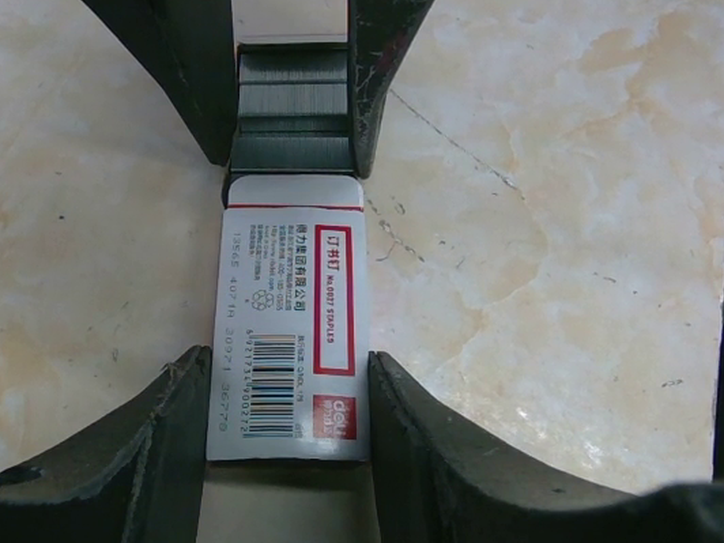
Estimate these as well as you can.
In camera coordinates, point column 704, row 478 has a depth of 14.5 cm.
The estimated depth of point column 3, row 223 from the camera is 14.9 cm.
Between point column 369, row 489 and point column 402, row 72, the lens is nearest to point column 369, row 489.
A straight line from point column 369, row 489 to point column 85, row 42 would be 15.9 cm long.
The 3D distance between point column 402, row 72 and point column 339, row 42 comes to 2.3 cm.
